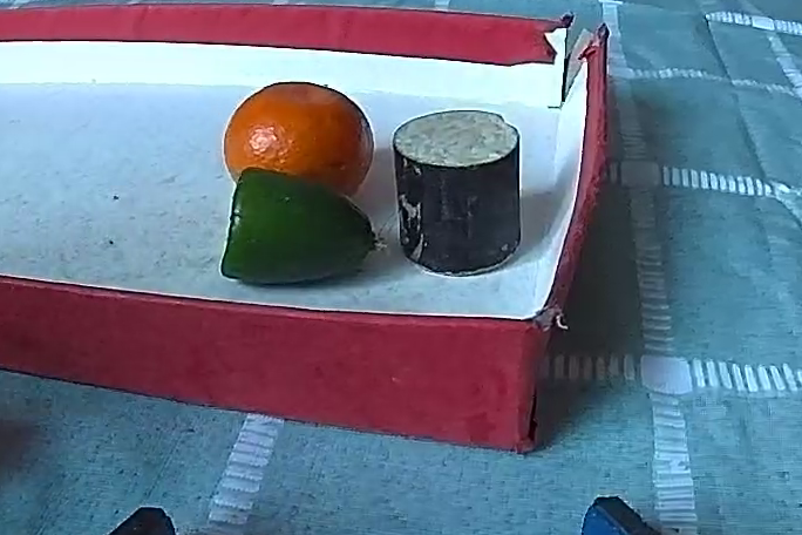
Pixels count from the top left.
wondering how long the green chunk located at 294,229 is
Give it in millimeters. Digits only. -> 39
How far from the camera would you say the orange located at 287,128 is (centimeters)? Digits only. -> 24
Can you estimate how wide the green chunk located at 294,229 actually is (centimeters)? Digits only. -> 3
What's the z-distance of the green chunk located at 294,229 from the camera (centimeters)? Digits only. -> 22
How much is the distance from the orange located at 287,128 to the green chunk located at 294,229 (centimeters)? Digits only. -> 4
